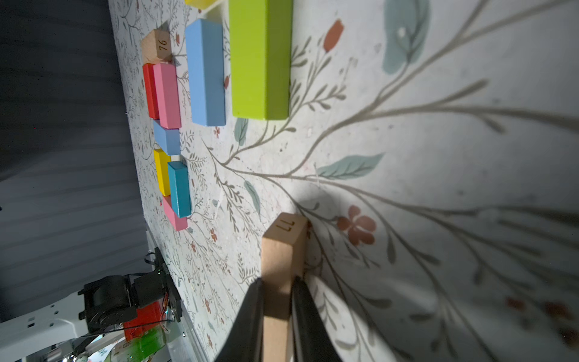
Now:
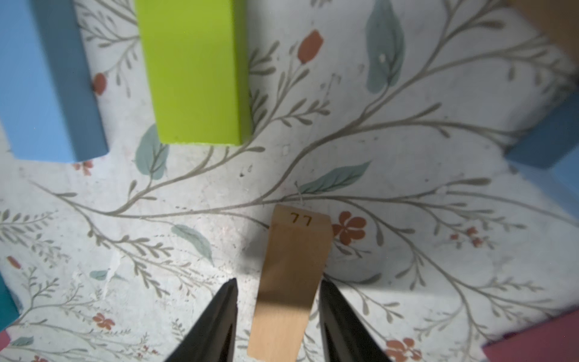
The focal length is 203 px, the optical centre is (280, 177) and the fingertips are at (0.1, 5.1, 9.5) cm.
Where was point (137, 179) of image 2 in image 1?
[234, 144]
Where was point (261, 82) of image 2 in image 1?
[298, 72]
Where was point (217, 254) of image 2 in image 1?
[263, 212]
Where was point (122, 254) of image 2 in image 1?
[224, 193]
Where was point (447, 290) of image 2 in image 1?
out of view
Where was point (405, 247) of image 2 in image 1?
[425, 281]
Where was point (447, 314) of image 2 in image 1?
out of view
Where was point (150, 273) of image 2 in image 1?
[232, 211]
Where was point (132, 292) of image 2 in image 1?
[225, 221]
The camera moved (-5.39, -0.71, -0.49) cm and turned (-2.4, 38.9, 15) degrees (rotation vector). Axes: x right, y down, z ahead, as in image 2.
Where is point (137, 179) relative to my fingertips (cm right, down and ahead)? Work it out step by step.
Match in image 1: (234, 144)
Lens distortion: small
With the camera's turn undone = (234, 144) rotated by (2.4, -38.9, -15) degrees = (7, 160)
Disparity in x = 7 − 137 = -130 px
Pixels from centre = 7 − 280 = -273 px
Depth = (focal length × move right − pixels from centre × move ahead) / disparity = (203 × (-5.39) − (-273) × (-0.49)) / (-130) = (-1094.17 − 133.77) / (-130) = -1227.94 / (-130) = 9.4 cm
Right of the camera = (x − centre x) × depth / focal length = (137 − 280) × 9.4 / 203 = -6.6 cm
Down from the camera = (y − centre y) × depth / focal length = (179 − 177) × 9.4 / 203 = 0.1 cm
From the fingertips = (right, down, depth) − fingertips = (-6.6, 0.1, 9.4) − (0.1, 5.1, 9.5) = (-6.7, -5.0, -0.1) cm
Would closing now pinch that exact spot? no
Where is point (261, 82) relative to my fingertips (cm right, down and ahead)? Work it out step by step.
Match in image 1: (298, 72)
Lens distortion: small
With the camera's turn undone = (298, 72) rotated by (2.4, -38.9, -15) degrees = (102, 52)
Disparity in x = 102 − 261 = -159 px
Pixels from centre = 102 − 280 = -178 px
Depth = (focal length × move right − pixels from centre × move ahead) / disparity = (203 × (-5.39) − (-178) × (-0.49)) / (-159) = (-1094.17 − 87.22) / (-159) = -1181.39 / (-159) = 7.4 cm
Right of the camera ≈ -0.7 cm
Down from the camera ≈ -3.2 cm
From the fingertips = (right, down, depth) − fingertips = (-0.7, -3.2, 7.4) − (0.1, 5.1, 9.5) = (-0.8, -8.3, -2.1) cm
Would closing now pinch that exact spot? no
